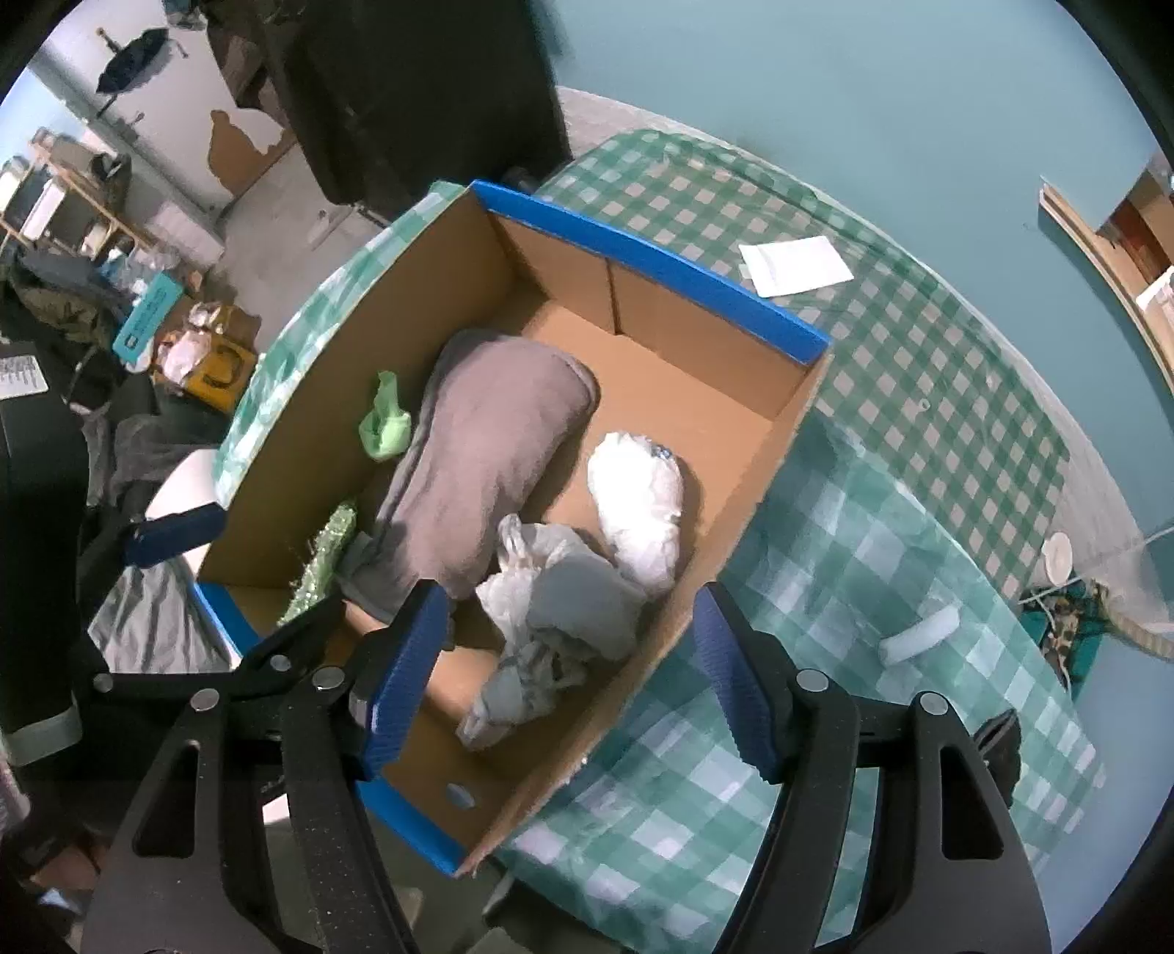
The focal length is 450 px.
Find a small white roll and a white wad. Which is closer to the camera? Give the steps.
Small white roll: at (921, 637), depth: about 21.8 cm
White wad: at (639, 507), depth: about 24.1 cm
Compare the depths: 21.8 < 24.1
Answer: small white roll
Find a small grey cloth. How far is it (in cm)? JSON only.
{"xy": [588, 602], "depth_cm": 20.6}
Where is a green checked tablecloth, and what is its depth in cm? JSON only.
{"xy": [918, 441], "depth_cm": 56.3}
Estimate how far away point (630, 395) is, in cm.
29.9
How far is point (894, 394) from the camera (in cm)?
58.5
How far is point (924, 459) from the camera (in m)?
0.554
